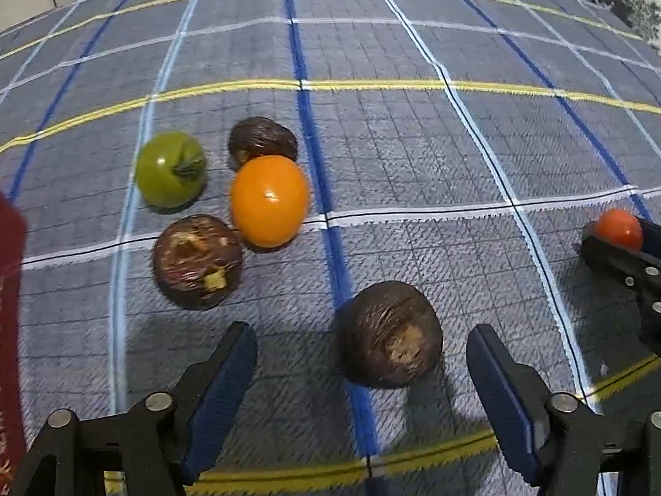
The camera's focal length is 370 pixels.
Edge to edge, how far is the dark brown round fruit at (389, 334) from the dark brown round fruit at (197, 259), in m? 0.043 m
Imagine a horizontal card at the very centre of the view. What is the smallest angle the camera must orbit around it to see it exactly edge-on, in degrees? 60 deg
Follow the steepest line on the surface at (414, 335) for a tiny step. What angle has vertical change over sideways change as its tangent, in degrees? 25 deg
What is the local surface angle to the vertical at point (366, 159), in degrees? 90 deg
